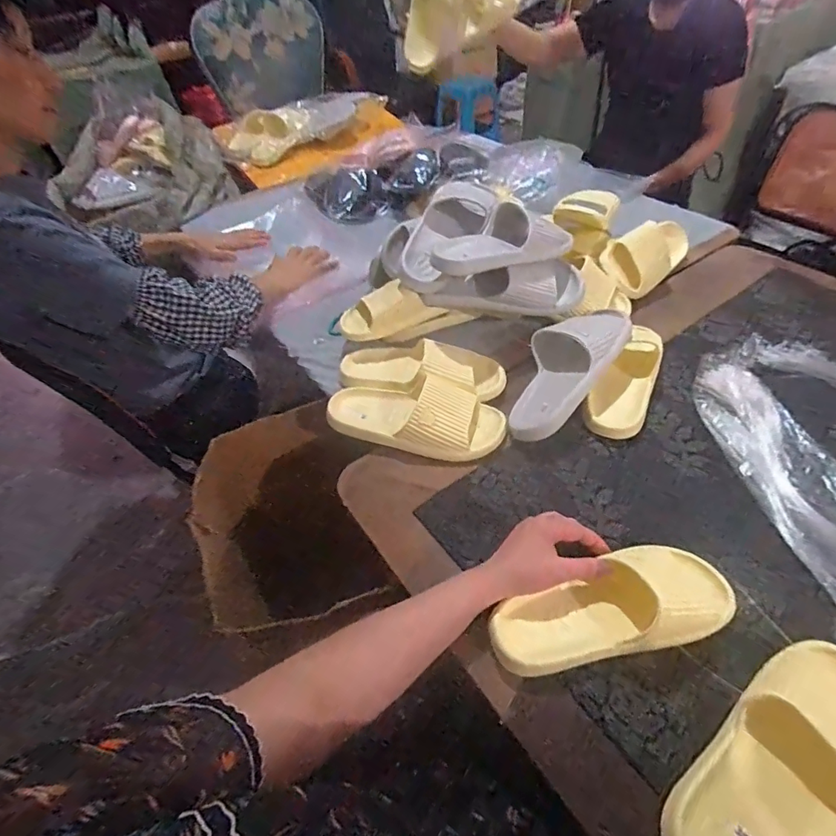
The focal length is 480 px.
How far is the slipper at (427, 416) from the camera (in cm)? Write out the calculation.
Edge pixels: (336, 392), (505, 438)
Actual size across the line of sight ≈ 24.7 cm
Size in pixels = √((505 − 336)² + (438 − 392)²) = 175 px
Depth = focal length × actual size ÷ size in pixels = 480 × 24.7 ÷ 175 = 67.7 cm
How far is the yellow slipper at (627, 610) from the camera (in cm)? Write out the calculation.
Edge pixels: (488, 635), (728, 582)
Actual size across the line of sight ≈ 24.7 cm
Size in pixels = √((728 − 488)² + (635 − 582)²) = 246 px
Depth = focal length × actual size ÷ size in pixels = 480 × 24.7 ÷ 246 = 48.2 cm
